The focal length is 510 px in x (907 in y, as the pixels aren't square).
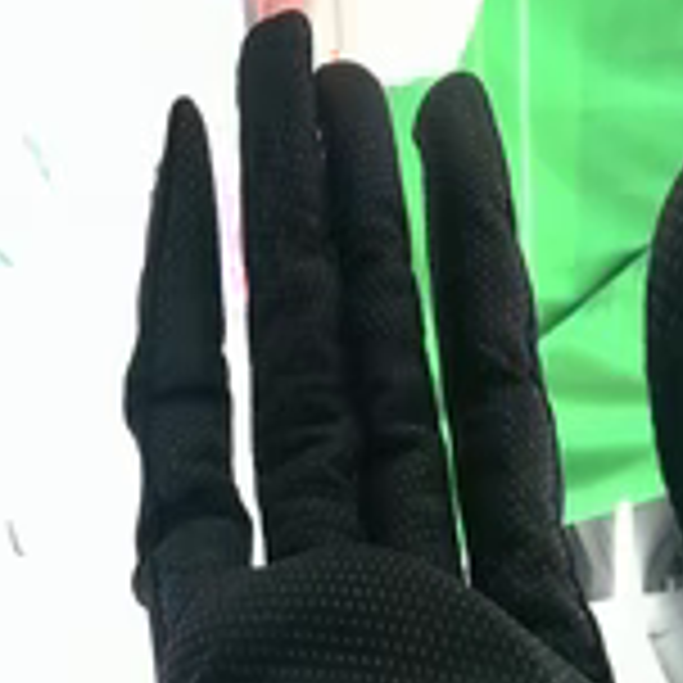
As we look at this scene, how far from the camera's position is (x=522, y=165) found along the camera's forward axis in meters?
1.325

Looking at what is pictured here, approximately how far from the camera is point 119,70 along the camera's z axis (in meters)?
0.229

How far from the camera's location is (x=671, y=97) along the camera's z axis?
4.190 ft

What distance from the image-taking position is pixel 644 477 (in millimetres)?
1534

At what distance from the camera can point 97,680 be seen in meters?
0.194

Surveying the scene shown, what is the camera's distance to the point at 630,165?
131.7 cm

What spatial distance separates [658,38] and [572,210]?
31.0cm

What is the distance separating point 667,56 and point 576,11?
25.2 centimetres

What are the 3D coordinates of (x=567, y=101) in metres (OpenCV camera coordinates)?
(0.580, -0.346, 1.280)

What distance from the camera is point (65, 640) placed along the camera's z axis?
0.591 feet

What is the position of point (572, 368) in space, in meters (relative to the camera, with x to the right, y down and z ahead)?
(0.680, 0.045, 1.474)

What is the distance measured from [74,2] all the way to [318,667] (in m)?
0.194

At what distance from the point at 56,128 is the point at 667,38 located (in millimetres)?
1457

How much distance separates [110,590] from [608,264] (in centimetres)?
144.3

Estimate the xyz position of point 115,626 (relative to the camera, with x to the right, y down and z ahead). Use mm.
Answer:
(-88, 63, 203)

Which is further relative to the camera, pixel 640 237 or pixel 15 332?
pixel 640 237

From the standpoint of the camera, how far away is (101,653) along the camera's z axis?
0.196 metres

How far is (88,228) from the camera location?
202mm

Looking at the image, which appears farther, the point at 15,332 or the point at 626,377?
the point at 626,377

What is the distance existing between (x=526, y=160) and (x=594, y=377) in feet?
1.475
